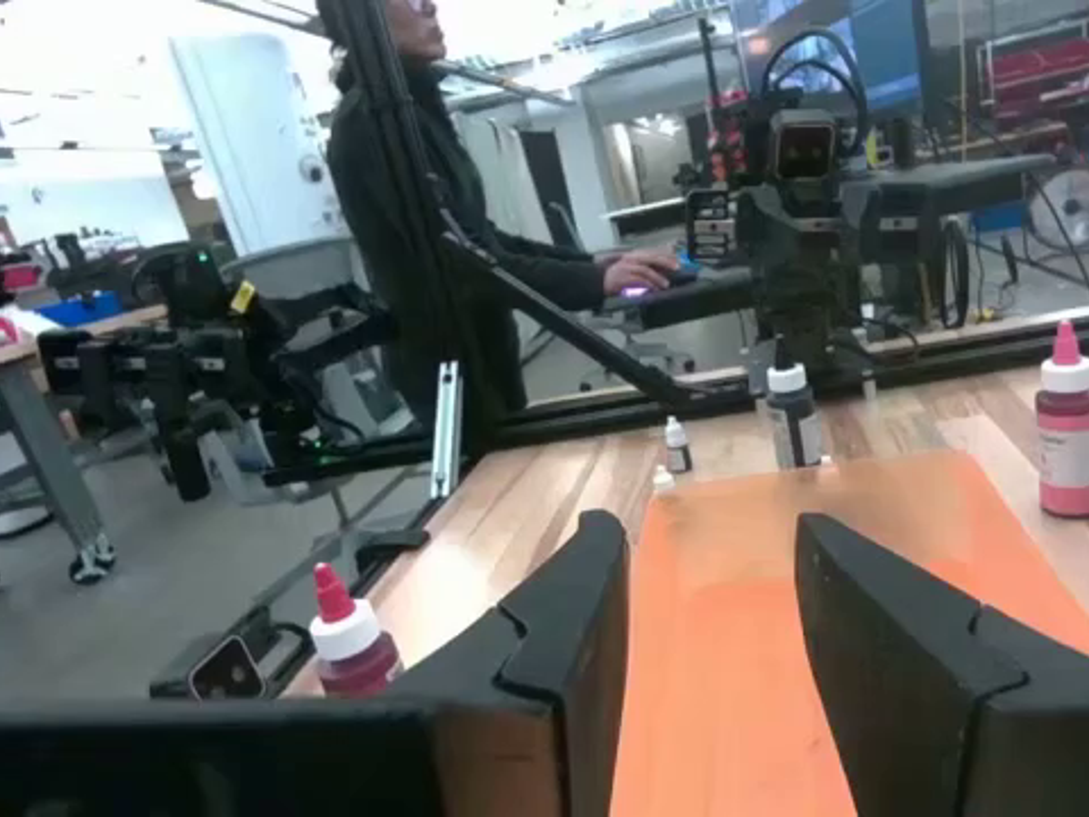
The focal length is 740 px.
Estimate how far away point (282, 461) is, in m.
0.868
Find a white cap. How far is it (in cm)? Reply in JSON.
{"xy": [677, 441], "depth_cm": 65.0}
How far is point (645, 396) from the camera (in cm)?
82.5
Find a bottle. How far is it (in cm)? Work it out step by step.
Position in the image: (1071, 407)
Opposite edges: (1063, 323), (1073, 518)
Apparent size = sqrt((1073 - 1063)^2 + (518 - 323)^2) = 195 px
Real size: about 11.9 cm
Depth = focal length * real size / apparent size = 740 * 11.9 / 195 = 45.2 cm
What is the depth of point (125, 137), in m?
4.291
